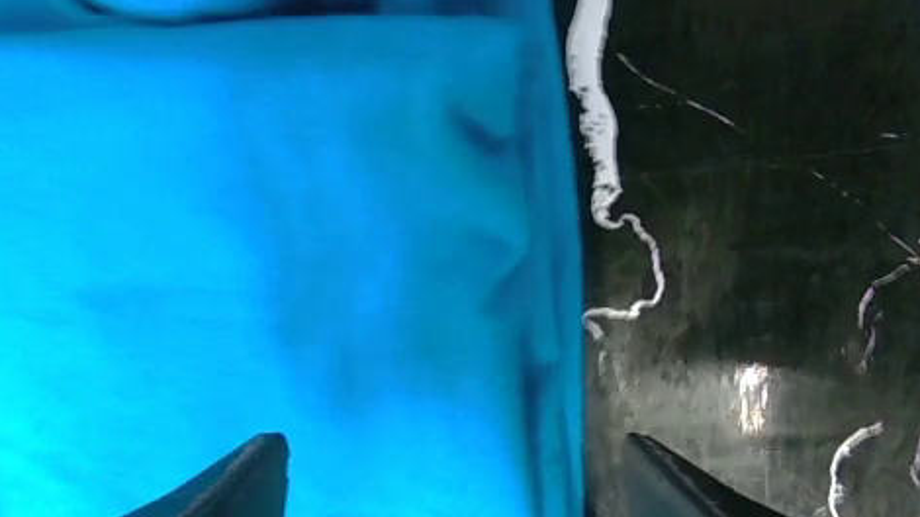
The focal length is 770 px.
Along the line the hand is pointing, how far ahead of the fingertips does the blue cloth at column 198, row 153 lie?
Roughly 43 mm ahead of the tips.
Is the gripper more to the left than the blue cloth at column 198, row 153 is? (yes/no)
no
